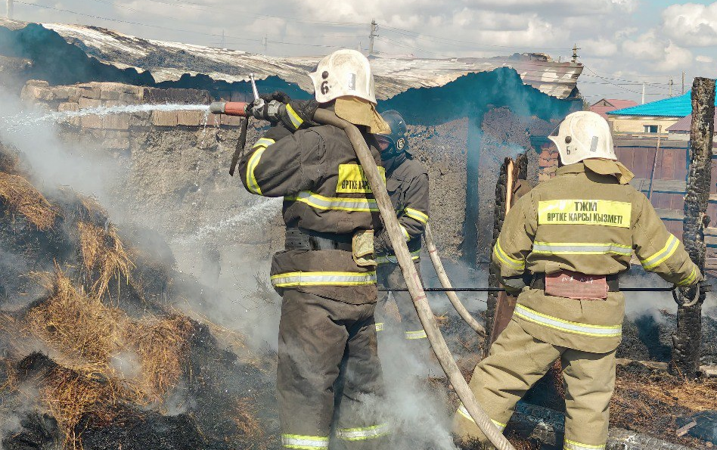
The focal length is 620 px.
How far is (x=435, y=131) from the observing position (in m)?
9.23

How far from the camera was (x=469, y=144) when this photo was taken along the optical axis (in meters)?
9.45

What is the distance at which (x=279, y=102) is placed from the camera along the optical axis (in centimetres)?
338

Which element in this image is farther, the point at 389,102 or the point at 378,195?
the point at 389,102

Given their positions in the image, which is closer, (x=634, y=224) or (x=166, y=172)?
(x=634, y=224)

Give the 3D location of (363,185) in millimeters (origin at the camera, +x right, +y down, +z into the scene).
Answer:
(26, -208, 3273)

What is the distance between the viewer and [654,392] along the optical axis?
5301 mm

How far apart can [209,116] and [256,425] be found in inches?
158

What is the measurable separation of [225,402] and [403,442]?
1252mm

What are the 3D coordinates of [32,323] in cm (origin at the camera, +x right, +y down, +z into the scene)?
(-214, 65, 407)

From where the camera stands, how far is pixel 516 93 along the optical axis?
9.73 metres

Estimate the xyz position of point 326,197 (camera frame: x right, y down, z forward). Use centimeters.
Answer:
(-16, -14, 313)

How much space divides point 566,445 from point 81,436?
109 inches

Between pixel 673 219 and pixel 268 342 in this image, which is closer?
pixel 268 342

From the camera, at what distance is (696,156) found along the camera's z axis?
5.67 metres

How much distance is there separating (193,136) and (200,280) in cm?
162

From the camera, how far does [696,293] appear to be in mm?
4906

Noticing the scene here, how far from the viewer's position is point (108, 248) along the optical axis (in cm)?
499

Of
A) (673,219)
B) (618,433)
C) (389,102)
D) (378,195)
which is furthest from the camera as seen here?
(673,219)

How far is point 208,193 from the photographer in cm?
717

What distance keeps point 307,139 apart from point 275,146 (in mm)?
166

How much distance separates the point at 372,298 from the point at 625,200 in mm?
1506

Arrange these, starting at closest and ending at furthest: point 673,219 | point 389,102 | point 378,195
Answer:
point 378,195 → point 389,102 → point 673,219
